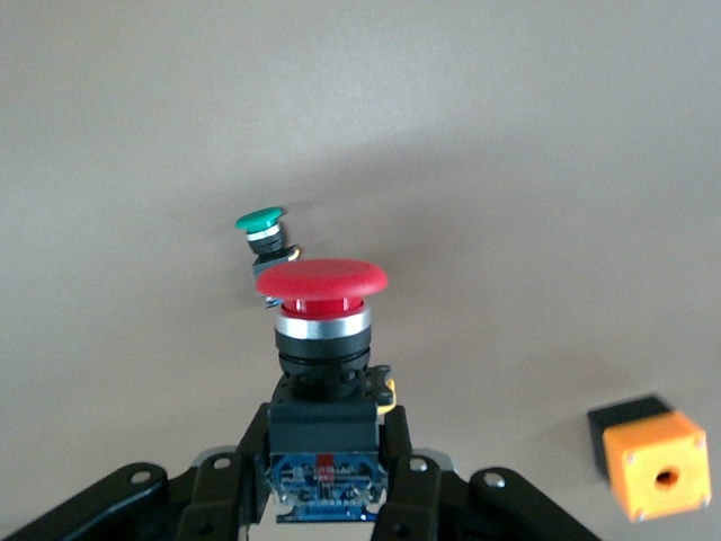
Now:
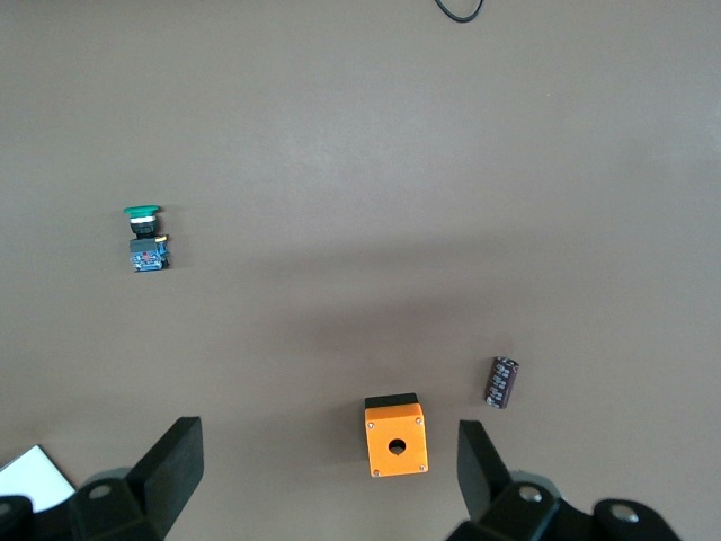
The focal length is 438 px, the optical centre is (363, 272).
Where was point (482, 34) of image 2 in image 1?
out of view
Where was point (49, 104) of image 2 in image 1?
[92, 87]
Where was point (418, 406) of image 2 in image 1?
[682, 417]
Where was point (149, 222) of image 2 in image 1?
[274, 235]
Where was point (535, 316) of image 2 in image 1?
out of view
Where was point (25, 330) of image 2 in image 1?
[132, 403]
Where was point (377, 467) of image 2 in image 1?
[640, 506]
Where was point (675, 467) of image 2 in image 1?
out of view
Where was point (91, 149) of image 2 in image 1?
[166, 143]
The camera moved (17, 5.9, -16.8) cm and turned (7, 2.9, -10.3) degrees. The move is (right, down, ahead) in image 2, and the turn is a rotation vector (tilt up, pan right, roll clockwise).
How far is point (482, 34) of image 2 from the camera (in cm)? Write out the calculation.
Match in image 1: out of view, so can't triangulate
Estimated depth ≈ 51.4 cm
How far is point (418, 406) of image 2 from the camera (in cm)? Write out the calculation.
Match in image 1: (682, 417)
Lens distortion: small
With the camera's turn undone = (682, 417) rotated by (-7, -2.9, 10.3) degrees = (630, 528)
Disparity in x = 630 - 418 = 212 px
Pixels from centre = 630 - 363 = 267 px
Depth = (focal length * move right - pixels from centre * move ahead) / disparity = (438 * 17 - 267 * (-16.8)) / 212 = (7446 - (-4485.6)) / 212 = 11931.6 / 212 = 56.3 cm
